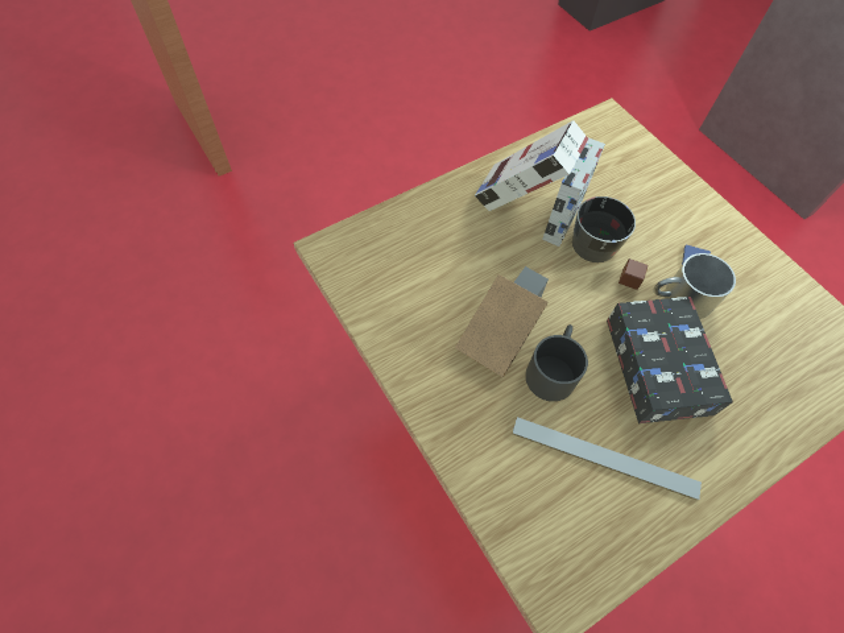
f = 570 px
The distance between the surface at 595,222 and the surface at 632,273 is 0.140 m.
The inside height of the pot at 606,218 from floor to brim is 0.075 m.
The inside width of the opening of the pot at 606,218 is 0.100 m.
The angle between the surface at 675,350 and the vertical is 90 degrees.
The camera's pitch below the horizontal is 61 degrees.
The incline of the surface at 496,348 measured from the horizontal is 29 degrees.
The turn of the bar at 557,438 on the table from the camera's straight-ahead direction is 72 degrees.
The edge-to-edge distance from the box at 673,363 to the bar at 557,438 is 0.062 m.
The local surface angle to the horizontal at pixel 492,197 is 90 degrees.
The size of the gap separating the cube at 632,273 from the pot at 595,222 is 0.024 m.
